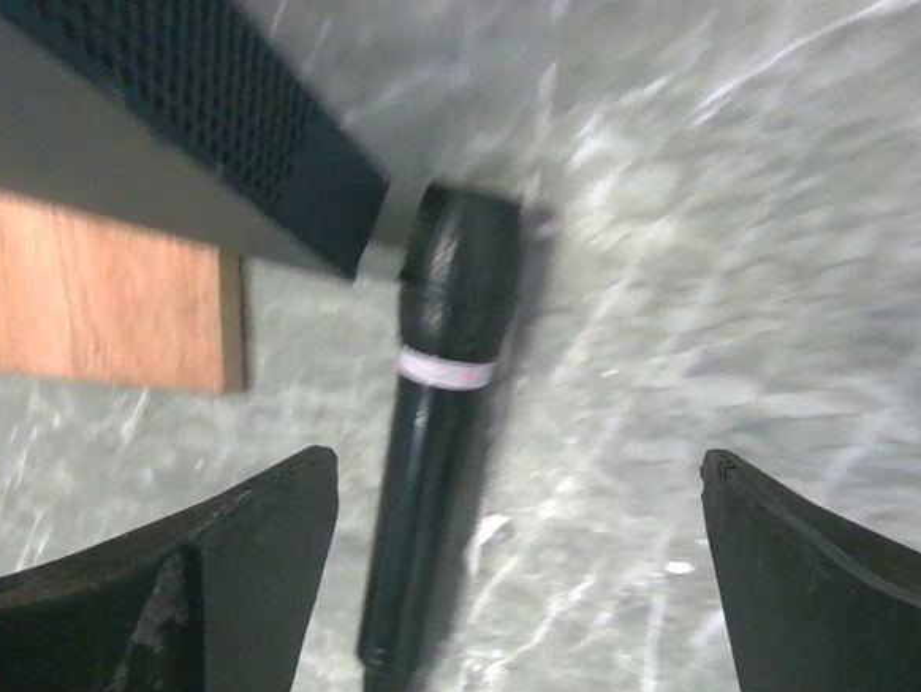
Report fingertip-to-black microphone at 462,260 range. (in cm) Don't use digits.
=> eleven centimetres
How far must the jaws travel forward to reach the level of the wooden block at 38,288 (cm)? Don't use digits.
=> sixteen centimetres
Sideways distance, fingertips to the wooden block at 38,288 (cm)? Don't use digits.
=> left: twenty-four centimetres
